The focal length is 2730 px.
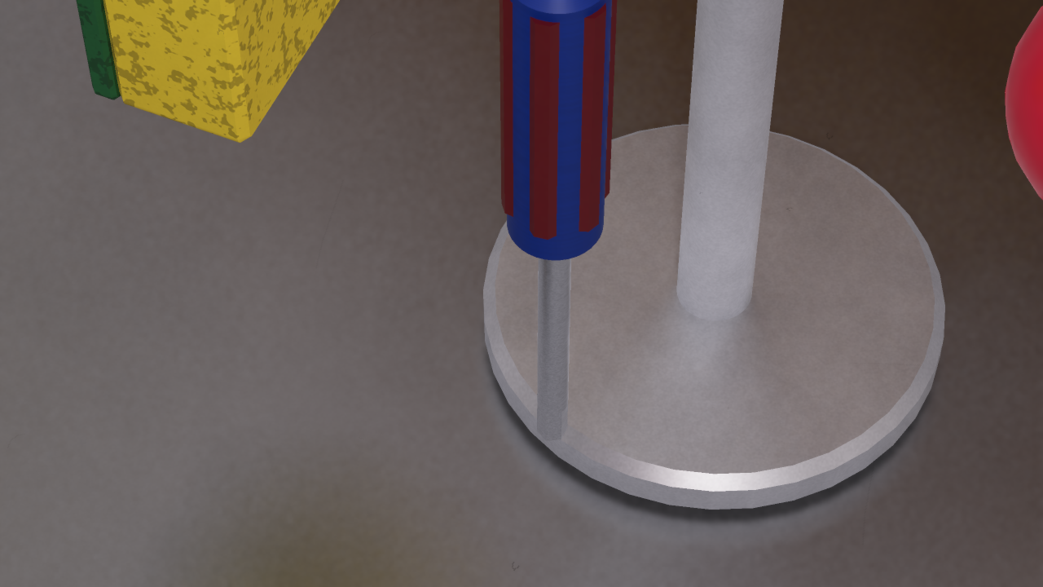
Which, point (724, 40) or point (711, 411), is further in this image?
point (711, 411)

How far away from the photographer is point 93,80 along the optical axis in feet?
1.913

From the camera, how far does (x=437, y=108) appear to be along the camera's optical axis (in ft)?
2.438

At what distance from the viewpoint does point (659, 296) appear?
687 mm

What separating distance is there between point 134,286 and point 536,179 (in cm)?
26.0

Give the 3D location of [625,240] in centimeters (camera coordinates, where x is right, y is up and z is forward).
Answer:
(2.7, 1.3, 69.7)

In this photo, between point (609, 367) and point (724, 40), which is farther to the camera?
point (609, 367)

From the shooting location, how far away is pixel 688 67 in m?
0.752

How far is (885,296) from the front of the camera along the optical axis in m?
0.686

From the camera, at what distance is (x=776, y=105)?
744 millimetres

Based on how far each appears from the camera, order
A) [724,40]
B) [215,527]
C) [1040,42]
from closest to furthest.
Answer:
1. [1040,42]
2. [724,40]
3. [215,527]

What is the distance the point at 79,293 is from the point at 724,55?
0.640 feet

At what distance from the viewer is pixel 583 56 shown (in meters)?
0.446

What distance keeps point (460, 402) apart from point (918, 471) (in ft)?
0.376

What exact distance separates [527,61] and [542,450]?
0.240 meters

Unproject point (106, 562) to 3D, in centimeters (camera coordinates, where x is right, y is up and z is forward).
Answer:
(-10.0, -6.5, 65.6)

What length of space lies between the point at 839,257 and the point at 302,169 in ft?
0.479

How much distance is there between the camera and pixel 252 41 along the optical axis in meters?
0.562

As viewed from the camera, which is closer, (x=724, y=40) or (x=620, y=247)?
(x=724, y=40)

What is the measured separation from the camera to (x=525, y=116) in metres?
0.459

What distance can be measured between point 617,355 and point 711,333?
0.080ft

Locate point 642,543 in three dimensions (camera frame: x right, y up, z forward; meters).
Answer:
(0.029, -0.060, 0.659)

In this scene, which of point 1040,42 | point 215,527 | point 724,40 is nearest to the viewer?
point 1040,42
